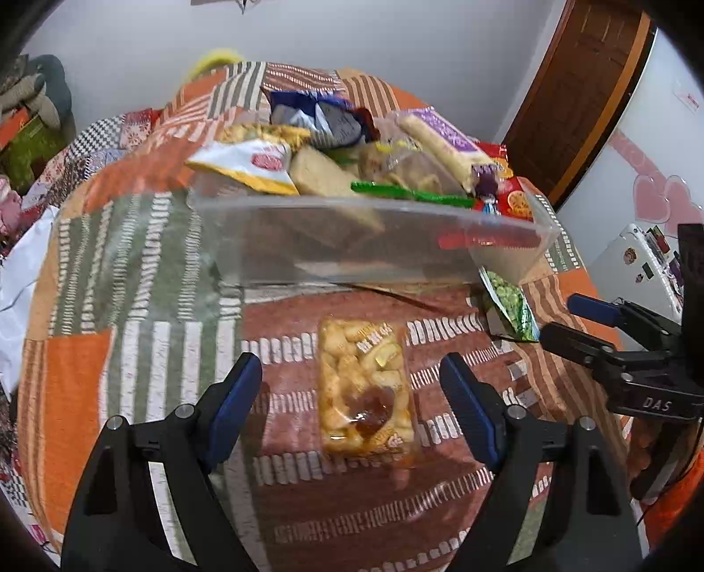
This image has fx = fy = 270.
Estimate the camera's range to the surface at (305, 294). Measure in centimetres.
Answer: 18.3 centimetres
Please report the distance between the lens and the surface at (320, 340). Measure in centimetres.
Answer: 13.9 centimetres
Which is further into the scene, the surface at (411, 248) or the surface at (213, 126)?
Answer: The surface at (213, 126)
